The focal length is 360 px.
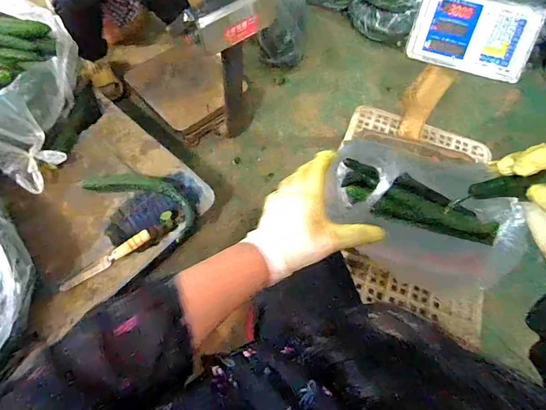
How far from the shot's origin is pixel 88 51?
3.850ft

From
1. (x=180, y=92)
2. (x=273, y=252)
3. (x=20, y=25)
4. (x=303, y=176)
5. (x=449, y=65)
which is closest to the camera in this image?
(x=273, y=252)

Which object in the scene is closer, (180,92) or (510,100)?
(180,92)

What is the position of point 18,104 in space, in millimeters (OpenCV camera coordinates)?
(-547, -216, 742)

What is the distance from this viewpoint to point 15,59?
0.850 meters

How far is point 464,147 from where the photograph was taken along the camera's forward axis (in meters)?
1.041

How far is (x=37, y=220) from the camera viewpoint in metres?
0.810

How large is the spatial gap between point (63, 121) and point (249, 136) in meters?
0.550

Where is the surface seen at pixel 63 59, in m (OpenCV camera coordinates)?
(-0.534, -0.371, 0.871)

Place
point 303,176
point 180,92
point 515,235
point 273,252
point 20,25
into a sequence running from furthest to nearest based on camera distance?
1. point 180,92
2. point 20,25
3. point 515,235
4. point 303,176
5. point 273,252

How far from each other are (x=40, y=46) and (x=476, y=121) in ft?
4.851

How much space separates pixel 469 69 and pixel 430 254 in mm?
406

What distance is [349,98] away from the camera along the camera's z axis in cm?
130.9

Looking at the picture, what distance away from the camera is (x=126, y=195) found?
2.809ft

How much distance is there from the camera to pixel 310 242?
37.8 cm

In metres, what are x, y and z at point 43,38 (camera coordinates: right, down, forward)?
(-0.602, -0.435, 0.887)

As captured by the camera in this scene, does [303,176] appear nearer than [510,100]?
Yes

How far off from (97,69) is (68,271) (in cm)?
81.8

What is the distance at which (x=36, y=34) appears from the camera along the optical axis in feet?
2.881

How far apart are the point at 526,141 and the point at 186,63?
4.216 ft

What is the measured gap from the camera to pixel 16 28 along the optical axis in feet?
2.814

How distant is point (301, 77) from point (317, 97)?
109 mm

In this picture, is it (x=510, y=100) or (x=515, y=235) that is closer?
(x=515, y=235)
